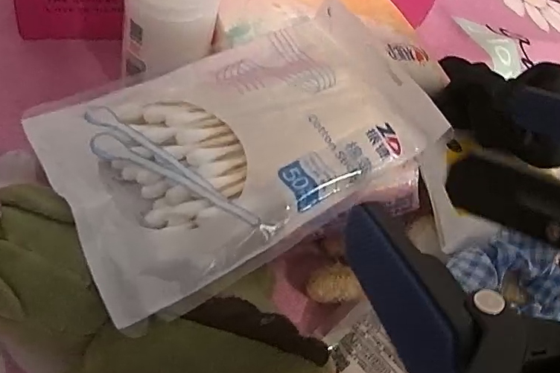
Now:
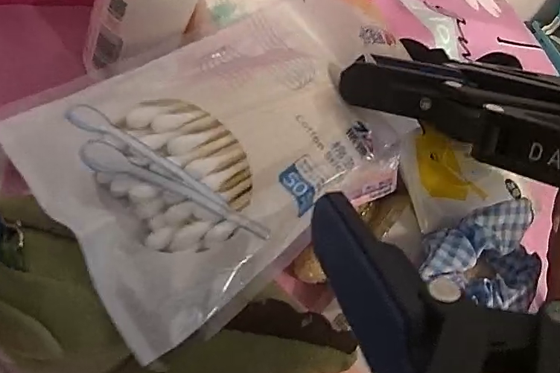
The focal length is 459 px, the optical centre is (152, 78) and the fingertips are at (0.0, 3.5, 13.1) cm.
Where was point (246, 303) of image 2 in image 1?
[215, 291]
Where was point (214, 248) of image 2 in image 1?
[202, 228]
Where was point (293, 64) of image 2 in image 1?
[311, 73]
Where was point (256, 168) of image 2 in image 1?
[253, 162]
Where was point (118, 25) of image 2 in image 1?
[139, 49]
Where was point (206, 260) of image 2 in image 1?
[191, 238]
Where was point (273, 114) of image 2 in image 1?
[282, 115]
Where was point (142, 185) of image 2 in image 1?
[142, 171]
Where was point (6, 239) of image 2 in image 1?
out of view
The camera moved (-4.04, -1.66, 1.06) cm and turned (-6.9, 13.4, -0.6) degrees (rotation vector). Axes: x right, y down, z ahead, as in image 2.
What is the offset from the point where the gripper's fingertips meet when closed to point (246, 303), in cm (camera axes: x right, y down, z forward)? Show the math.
In image 1: (215, 291)
Lens distortion: large, but it mostly cancels out here
Corrected for the turn = (215, 291) rotated by (6.9, -13.4, 0.6) degrees = (105, 226)
Disparity in x = 105 - 246 = -141 px
Pixels from centre = 105 - 152 = -47 px
Depth = (focal length * move right - pixels from centre * move ahead) / disparity = (459 * (-4.04) - (-47) * 1.06) / (-141) = (-1854.36 - (-49.82)) / (-141) = -1804.54 / (-141) = 12.8 cm
Right of the camera ≈ 2.9 cm
Down from the camera ≈ 7.0 cm
Offset = (right, down, depth) - fingertips = (2.9, 7.0, 12.8) - (0.0, 3.5, 13.1) = (2.9, 3.5, -0.3) cm
Between the fingers? no
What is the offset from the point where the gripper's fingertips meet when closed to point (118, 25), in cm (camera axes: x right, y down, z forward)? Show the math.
In image 1: (139, 49)
Lens distortion: small
Corrected for the turn = (139, 49) rotated by (6.9, -13.4, 0.6) degrees = (28, -10)
Disparity in x = 28 - 118 = -90 px
Pixels from centre = 28 - 152 = -124 px
Depth = (focal length * move right - pixels from centre * move ahead) / disparity = (459 * (-4.04) - (-124) * 1.06) / (-90) = (-1854.36 - (-131.44)) / (-90) = -1722.92 / (-90) = 19.1 cm
Right of the camera = (x - centre x) * depth / focal length = (118 - 152) * 19.1 / 459 = -1.4 cm
Down from the camera = (y - centre y) * depth / focal length = (25 - 78) * 19.1 / 459 = -2.2 cm
Offset = (right, down, depth) - fingertips = (-1.4, -2.2, 19.1) - (0.0, 3.5, 13.1) = (-1.4, -5.7, 6.0) cm
Between the fingers? no
